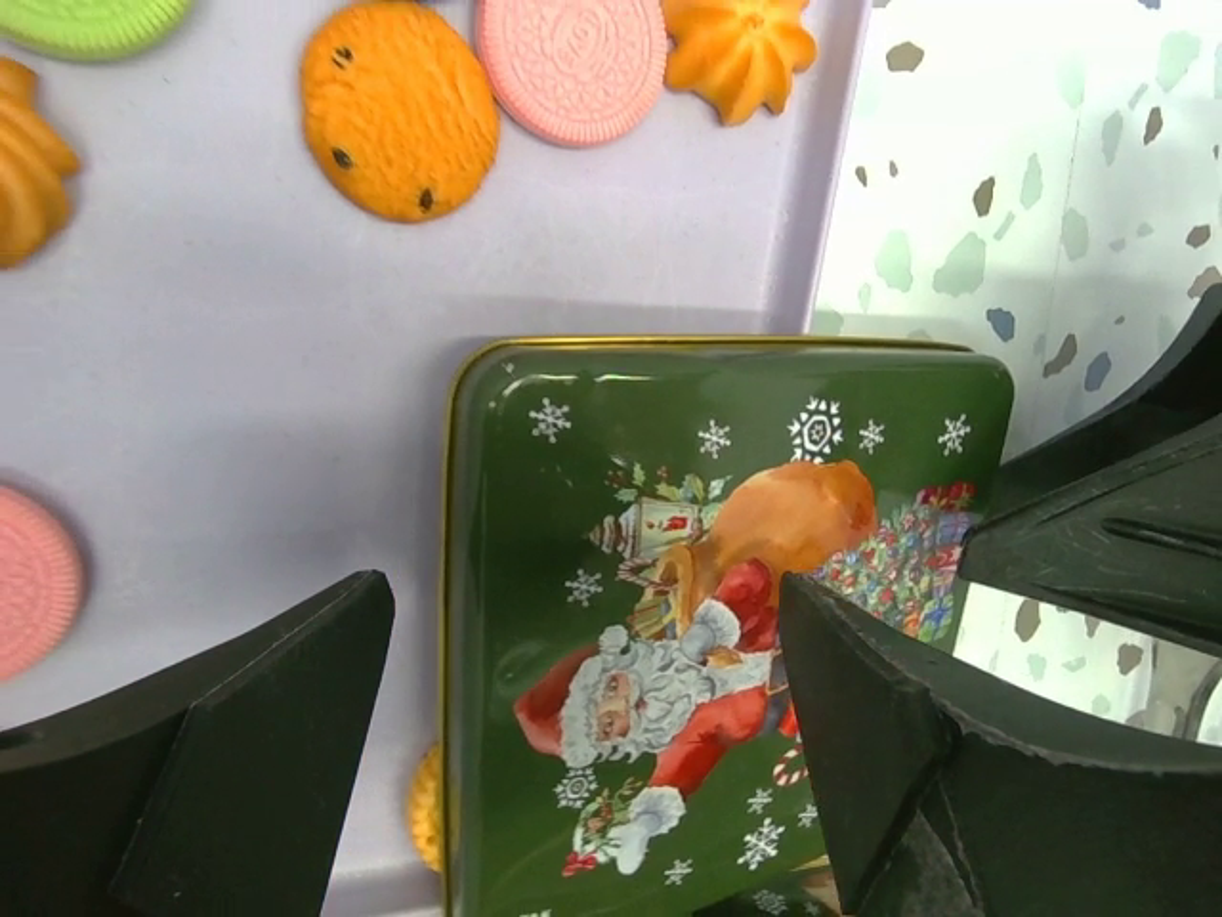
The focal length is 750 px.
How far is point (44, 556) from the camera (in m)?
0.148
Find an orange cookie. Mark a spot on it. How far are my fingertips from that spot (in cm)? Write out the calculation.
Where the fingertips would meet: at (582, 587), depth ≈ 14.8 cm
Orange cookie: at (401, 115), depth ≈ 15.4 cm
Forward = object depth − fingertip depth = 15.4 − 14.8 = 0.6 cm
Right of the fingertips ≈ -3.8 cm
Down from the fingertips ≈ -9.7 cm
Straight-line distance = √(forward² + right² + down²) = √(0.6² + (-3.8)² + (-9.7)²) = 10.4 cm
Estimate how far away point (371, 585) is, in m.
0.135
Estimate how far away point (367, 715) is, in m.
0.133
